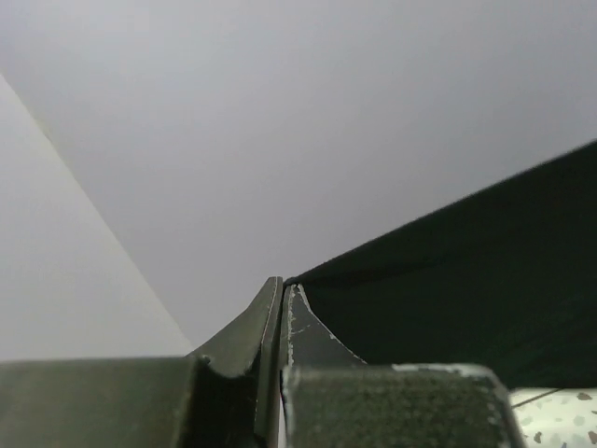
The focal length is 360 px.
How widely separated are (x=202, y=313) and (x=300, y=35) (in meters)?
0.402

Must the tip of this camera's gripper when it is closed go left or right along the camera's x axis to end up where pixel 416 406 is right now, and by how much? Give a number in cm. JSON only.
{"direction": "right", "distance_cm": 1.8}

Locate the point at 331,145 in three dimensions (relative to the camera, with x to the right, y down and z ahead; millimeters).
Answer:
(34, -102, 454)

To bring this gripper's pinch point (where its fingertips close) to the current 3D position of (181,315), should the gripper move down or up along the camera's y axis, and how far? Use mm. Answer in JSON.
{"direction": "down", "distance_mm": 110}

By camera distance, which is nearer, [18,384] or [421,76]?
[18,384]

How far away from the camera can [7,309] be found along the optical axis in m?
0.344

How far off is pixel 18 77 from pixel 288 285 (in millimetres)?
520

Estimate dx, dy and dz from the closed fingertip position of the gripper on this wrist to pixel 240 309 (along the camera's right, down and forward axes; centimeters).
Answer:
(-8.8, 9.8, 39.3)

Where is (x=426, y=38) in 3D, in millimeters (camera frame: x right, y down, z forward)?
(138, -213, 408)

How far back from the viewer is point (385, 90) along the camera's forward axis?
42.8 centimetres

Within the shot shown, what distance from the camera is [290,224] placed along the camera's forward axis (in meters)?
0.493

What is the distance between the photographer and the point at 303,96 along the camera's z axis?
437mm

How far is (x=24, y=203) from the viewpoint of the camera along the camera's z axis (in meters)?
0.406

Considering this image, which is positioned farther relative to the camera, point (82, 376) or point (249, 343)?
point (249, 343)

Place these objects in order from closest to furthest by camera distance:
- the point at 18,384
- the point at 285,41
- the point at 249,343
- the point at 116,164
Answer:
the point at 18,384 < the point at 249,343 < the point at 285,41 < the point at 116,164

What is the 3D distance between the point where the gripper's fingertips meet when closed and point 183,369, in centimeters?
11.4

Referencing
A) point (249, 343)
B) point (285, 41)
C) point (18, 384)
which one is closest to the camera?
point (18, 384)

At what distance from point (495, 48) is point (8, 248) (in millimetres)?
569

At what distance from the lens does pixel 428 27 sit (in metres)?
0.404

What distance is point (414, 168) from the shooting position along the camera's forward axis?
458 mm

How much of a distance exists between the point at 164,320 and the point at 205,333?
0.080 metres

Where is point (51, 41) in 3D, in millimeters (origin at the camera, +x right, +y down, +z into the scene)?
(-306, -224, 436)

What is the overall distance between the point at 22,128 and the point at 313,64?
36.8cm

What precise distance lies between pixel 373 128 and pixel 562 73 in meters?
0.221

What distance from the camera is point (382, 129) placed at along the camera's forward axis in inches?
17.46

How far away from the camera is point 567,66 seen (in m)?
0.410

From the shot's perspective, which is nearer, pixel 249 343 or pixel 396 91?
pixel 249 343
